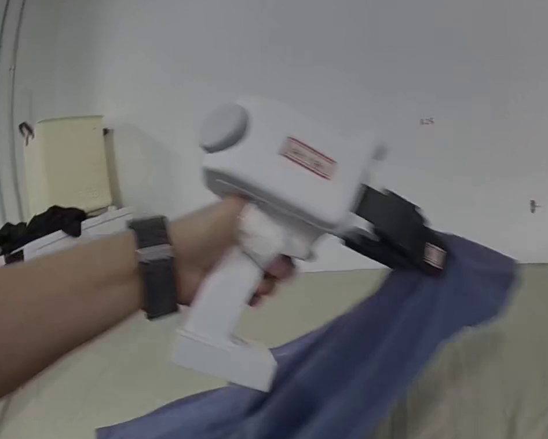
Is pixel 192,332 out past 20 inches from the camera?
No
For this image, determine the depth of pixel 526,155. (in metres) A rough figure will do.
About 0.82 metres
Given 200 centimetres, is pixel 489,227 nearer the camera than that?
Yes
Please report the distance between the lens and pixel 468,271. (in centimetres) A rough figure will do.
About 29 centimetres
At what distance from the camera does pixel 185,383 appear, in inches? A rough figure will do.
About 22 inches
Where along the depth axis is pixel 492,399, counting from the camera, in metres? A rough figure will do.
About 0.32 metres
